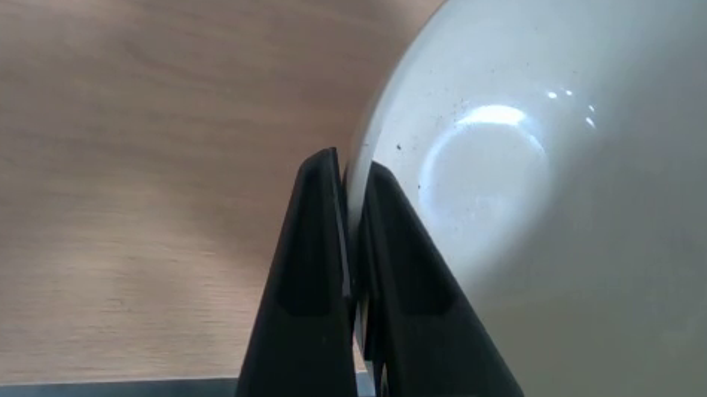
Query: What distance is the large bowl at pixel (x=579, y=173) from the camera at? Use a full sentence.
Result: The photo places the large bowl at pixel (x=579, y=173) at a depth of 19.2cm.
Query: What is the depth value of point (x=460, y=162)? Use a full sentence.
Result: Seen from the camera, point (x=460, y=162) lies at a depth of 18.1cm.
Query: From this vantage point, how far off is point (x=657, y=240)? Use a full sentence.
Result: The z-distance from the camera to point (x=657, y=240) is 18.8cm.
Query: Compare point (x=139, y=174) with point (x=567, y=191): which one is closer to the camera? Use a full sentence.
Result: In this photo, of point (x=139, y=174) and point (x=567, y=191), the one closer to the camera is point (x=139, y=174).
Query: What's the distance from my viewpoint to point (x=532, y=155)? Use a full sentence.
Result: In camera coordinates, point (x=532, y=155) has a depth of 19.0cm.
